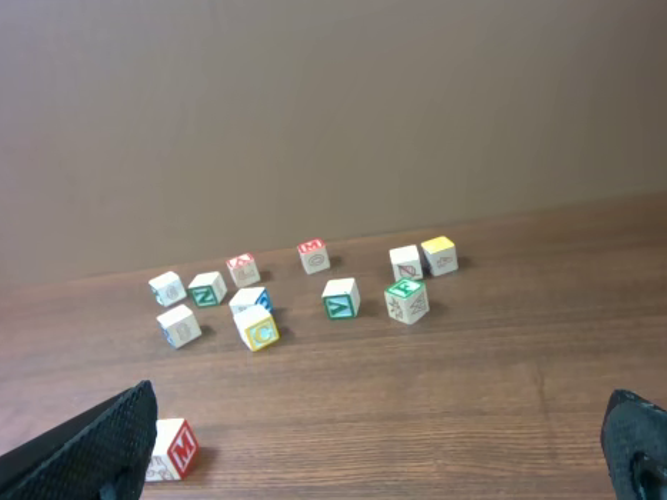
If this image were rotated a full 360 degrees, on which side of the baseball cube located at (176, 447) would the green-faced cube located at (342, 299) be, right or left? right
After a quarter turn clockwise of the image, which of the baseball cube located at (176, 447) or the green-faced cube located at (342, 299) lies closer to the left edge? the baseball cube
